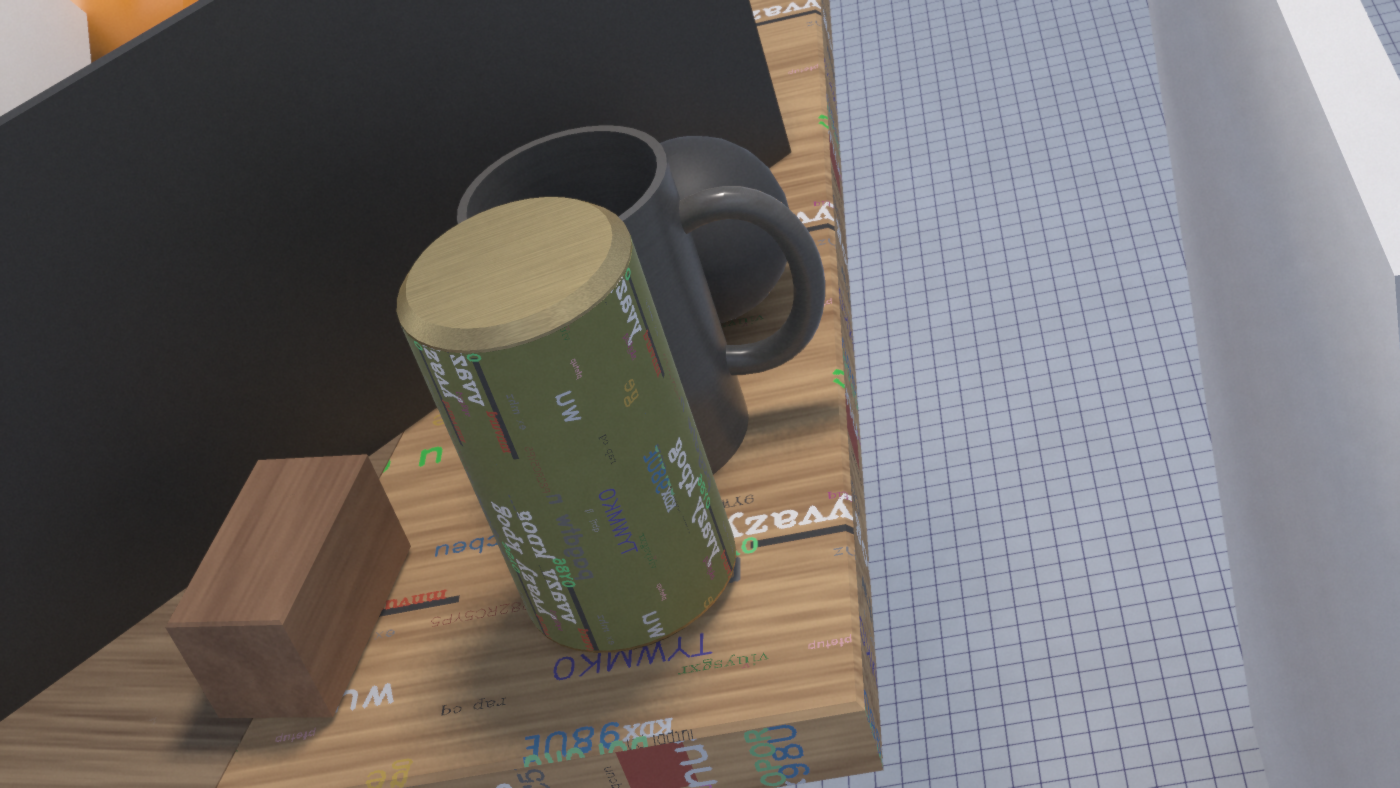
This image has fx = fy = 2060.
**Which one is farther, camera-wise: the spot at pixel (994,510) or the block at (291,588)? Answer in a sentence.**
For the spot at pixel (994,510) versus the block at (291,588), the deeper object is the spot at pixel (994,510).

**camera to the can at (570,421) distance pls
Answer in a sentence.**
The photo places the can at (570,421) at a depth of 54.4 centimetres.

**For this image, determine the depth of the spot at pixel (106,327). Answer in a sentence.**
From the look of it, the spot at pixel (106,327) is 62.7 centimetres from the camera.

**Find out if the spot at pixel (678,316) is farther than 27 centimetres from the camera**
yes

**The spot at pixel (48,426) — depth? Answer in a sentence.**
The estimated depth of the spot at pixel (48,426) from the camera is 62.6 centimetres.

